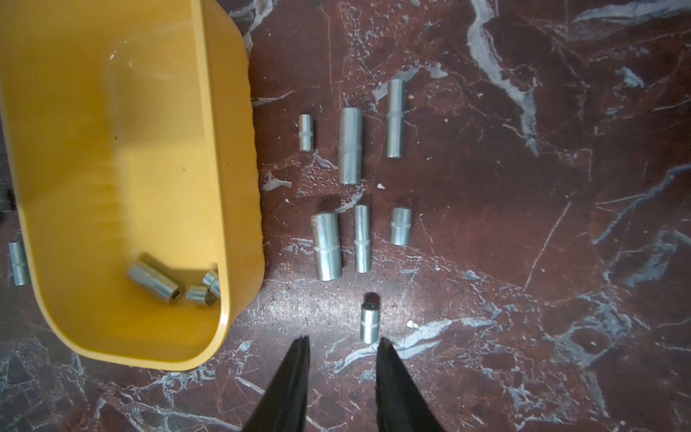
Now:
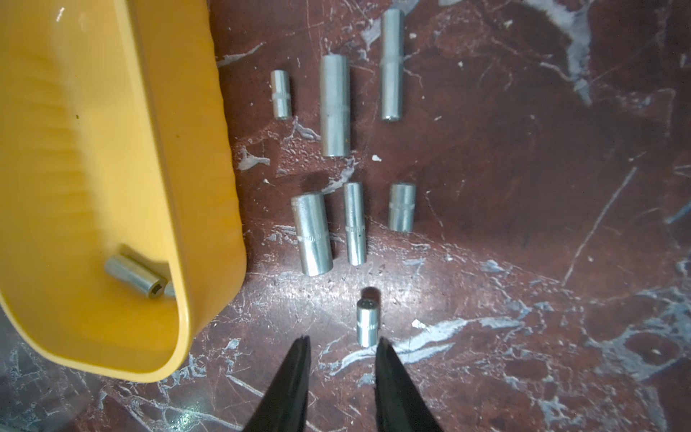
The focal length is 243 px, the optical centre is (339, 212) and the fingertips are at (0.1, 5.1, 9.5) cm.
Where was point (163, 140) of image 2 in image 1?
[222, 167]
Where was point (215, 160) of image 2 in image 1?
[248, 182]
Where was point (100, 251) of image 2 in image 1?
[124, 257]
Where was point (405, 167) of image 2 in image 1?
[403, 194]
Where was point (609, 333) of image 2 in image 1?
[559, 329]
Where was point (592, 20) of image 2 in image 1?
[536, 98]
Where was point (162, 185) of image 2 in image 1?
[220, 202]
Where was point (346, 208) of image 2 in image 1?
[356, 225]
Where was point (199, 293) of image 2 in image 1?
[236, 291]
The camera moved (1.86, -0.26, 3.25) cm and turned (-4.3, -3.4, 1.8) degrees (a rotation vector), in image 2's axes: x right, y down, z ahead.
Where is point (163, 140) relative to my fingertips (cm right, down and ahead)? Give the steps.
Same point in image 1: (222, 167)
Lens distortion: small
Without the rotation = (222, 167) rotated by (4.3, 3.4, -1.8) degrees = (236, 153)
Disparity in x = 236 - 163 = 73 px
Pixels from centre = 236 - 339 = -103 px
Depth = (focal length * move right - pixels from centre * move ahead) / disparity = (243 * 1.86 - (-103) * 3.25) / 73 = (451.98 - (-334.75)) / 73 = 786.73 / 73 = 10.8 cm
Right of the camera ~ -7.8 cm
Down from the camera ~ -3.0 cm
From the fingertips = (right, down, depth) - fingertips = (-7.8, -3.0, 10.8) - (0.1, 5.1, 9.5) = (-7.9, -8.1, 1.3) cm
Between the fingers? no
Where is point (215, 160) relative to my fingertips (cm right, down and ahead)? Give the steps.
Same point in image 1: (248, 182)
Lens distortion: small
Without the rotation = (248, 182) rotated by (4.3, 3.4, -1.8) degrees = (262, 167)
Disparity in x = 262 - 215 = 47 px
Pixels from centre = 262 - 339 = -77 px
Depth = (focal length * move right - pixels from centre * move ahead) / disparity = (243 * 1.86 - (-77) * 3.25) / 47 = (451.98 - (-250.25)) / 47 = 702.23 / 47 = 14.9 cm
Right of the camera ~ -7.6 cm
Down from the camera ~ -3.0 cm
From the fingertips = (right, down, depth) - fingertips = (-7.6, -3.0, 14.9) - (0.1, 5.1, 9.5) = (-7.7, -8.1, 5.4) cm
Between the fingers? no
